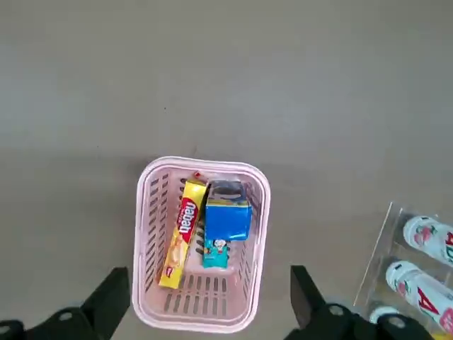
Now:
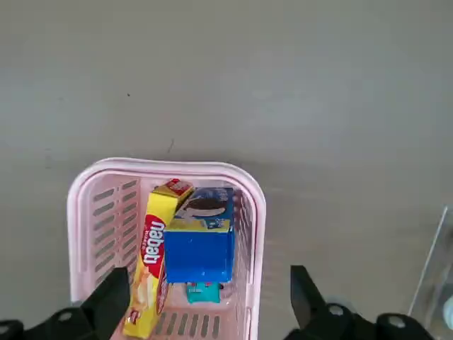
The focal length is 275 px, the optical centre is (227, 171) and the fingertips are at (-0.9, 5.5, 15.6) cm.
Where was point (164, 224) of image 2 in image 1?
[195, 205]
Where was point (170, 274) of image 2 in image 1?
[208, 234]
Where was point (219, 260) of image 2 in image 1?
[242, 225]
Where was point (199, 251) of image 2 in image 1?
[229, 219]
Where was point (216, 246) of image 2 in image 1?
[241, 216]
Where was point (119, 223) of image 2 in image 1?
[159, 204]
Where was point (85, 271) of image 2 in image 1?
[144, 233]
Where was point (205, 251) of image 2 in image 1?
[233, 219]
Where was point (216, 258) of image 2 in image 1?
[240, 224]
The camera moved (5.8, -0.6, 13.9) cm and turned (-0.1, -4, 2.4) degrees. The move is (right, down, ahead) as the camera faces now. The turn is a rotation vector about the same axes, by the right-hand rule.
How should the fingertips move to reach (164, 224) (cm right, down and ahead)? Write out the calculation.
Same point in image 1: (195, 205)
Lens distortion: small
With the camera's turn undone = (195, 205) rotated by (0.1, 4, -2.4) degrees = (216, 205)
Parallax in x = 216 - 164 = 52 px
Pixels from centre = 216 - 227 = -11 px
Depth = (focal length * move right - pixels from centre * move ahead) / parallax = (275 * 5.8 - (-11) * 13.9) / 52 = (1595 - (-152.9)) / 52 = 1747.9 / 52 = 33.6 cm
Right of the camera = (x - centre x) * depth / focal length = (164 - 227) * 33.6 / 275 = -7.7 cm
Down from the camera = (y - centre y) * depth / focal length = (224 - 171) * 33.6 / 275 = 6.5 cm
Offset = (right, down, depth) - fingertips = (-7.7, 6.5, 33.6) - (-0.9, 5.5, 15.6) = (-6.8, 1.0, 18.0) cm
Between the fingers? no
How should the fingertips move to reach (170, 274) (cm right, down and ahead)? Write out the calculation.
Same point in image 1: (208, 234)
Lens distortion: small
With the camera's turn undone = (208, 234) rotated by (0.1, 4, -2.4) degrees = (230, 234)
Parallax in x = 230 - 170 = 60 px
Pixels from centre = 230 - 227 = 3 px
Depth = (focal length * move right - pixels from centre * move ahead) / parallax = (275 * 5.8 - 3 * 13.9) / 60 = (1595 - 41.7) / 60 = 1553.3 / 60 = 25.9 cm
Right of the camera = (x - centre x) * depth / focal length = (170 - 227) * 25.9 / 275 = -5.4 cm
Down from the camera = (y - centre y) * depth / focal length = (274 - 171) * 25.9 / 275 = 9.7 cm
Offset = (right, down, depth) - fingertips = (-5.4, 9.7, 25.9) - (-0.9, 5.5, 15.6) = (-4.5, 4.2, 10.3) cm
Between the fingers? no
